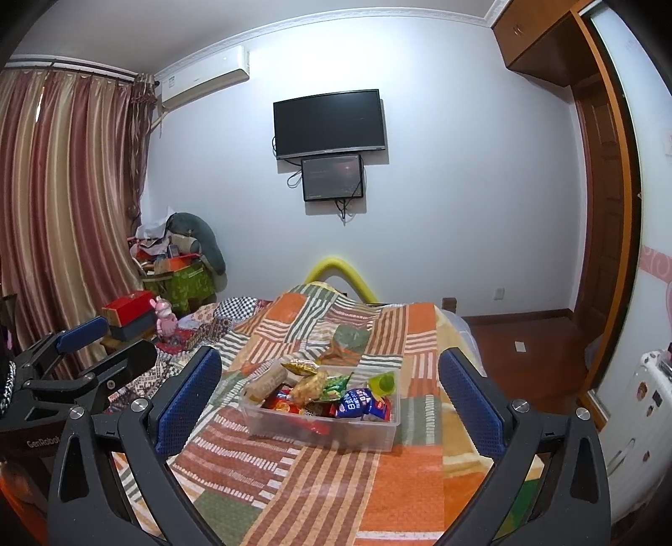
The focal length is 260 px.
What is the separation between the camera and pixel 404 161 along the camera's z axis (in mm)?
1541

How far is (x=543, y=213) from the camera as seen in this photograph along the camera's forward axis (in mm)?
1424

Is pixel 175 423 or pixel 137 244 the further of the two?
pixel 137 244

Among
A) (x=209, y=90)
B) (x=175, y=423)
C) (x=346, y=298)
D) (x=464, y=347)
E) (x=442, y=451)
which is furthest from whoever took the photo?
(x=209, y=90)

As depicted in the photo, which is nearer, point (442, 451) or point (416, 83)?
point (442, 451)

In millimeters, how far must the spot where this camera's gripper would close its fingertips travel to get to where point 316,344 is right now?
670

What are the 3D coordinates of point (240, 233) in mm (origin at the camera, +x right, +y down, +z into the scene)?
(-673, -354, 1890)

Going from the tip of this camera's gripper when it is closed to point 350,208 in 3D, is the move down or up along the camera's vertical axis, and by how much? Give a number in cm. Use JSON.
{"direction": "up", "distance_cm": 51.7}

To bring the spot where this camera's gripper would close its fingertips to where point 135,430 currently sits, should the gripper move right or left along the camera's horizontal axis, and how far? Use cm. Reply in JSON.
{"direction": "left", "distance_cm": 6.3}

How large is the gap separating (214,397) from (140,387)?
1.746ft

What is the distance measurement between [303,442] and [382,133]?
166.3 cm

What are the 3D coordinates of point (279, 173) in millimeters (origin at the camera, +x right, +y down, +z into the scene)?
(-340, -747, 1710)

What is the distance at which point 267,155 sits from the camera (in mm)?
1680

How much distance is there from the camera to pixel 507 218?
4.951ft

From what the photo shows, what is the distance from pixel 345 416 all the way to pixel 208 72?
91.61 inches

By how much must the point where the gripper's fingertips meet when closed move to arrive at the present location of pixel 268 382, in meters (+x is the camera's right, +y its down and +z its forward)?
(-0.101, 0.136, 0.274)

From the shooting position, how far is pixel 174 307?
1626 mm

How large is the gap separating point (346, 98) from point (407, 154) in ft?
1.81

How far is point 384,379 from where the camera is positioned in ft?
1.45

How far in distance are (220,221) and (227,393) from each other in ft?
5.50

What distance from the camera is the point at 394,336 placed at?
82.3 centimetres

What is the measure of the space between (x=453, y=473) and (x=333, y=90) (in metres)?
2.00

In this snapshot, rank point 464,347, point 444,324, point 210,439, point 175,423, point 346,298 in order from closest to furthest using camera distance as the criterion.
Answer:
point 175,423
point 210,439
point 464,347
point 444,324
point 346,298

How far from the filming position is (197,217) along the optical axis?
180.6 cm

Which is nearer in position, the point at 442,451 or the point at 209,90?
the point at 442,451

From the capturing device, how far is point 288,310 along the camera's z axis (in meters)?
1.00

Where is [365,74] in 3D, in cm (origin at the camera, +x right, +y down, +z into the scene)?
(25.8, -142.9, 138.0)
